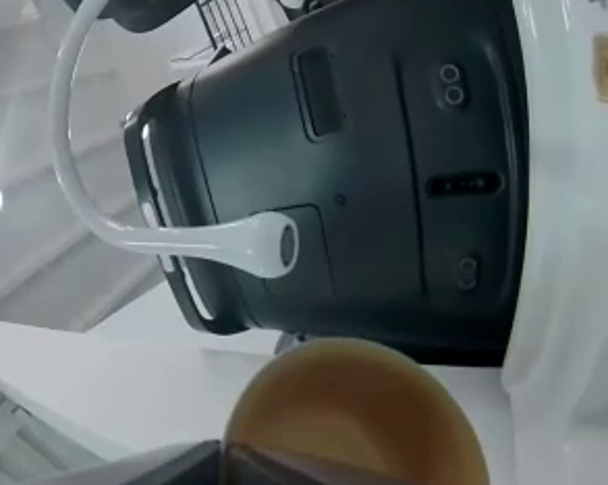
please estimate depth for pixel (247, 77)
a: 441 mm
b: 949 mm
a
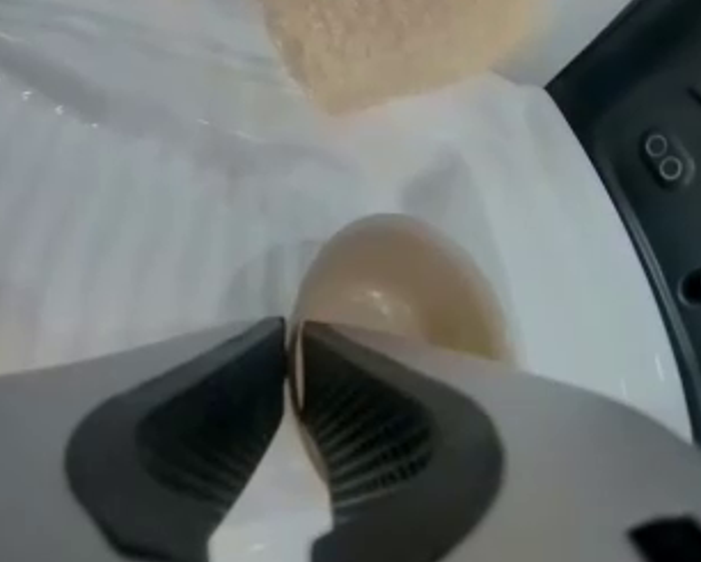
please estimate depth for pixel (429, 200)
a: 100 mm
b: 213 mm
b
